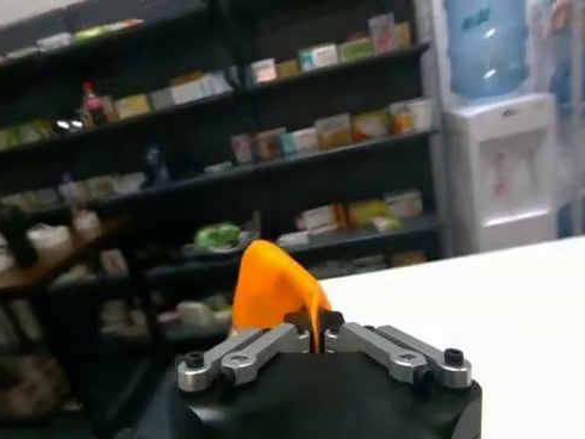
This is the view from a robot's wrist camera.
I'm trying to tell which is farther from the camera, the surface at x=204, y=178 or the surface at x=156, y=348.
Options: the surface at x=204, y=178 | the surface at x=156, y=348
the surface at x=156, y=348
How far apart, point to point, are the surface at x=204, y=178 and the surface at x=25, y=372?
Options: 110 cm | 410 cm | 213 cm
110 cm
Give me the depth of the surface at x=17, y=395.
Options: 152 cm | 85 cm
152 cm
Please give distance of the surface at x=537, y=96 from the surface at x=361, y=234.
Options: 81 cm | 136 cm
81 cm
Give me the range from the camera to the surface at x=551, y=146.
Options: 927 cm | 137 cm | 260 cm | 491 cm
137 cm
Which is at less depth: the surface at x=537, y=96 or the surface at x=361, y=234?
Options: the surface at x=537, y=96 | the surface at x=361, y=234
the surface at x=537, y=96
Less than 69 cm from the camera: is that where the surface at x=25, y=372 is?
Options: No | Yes
No
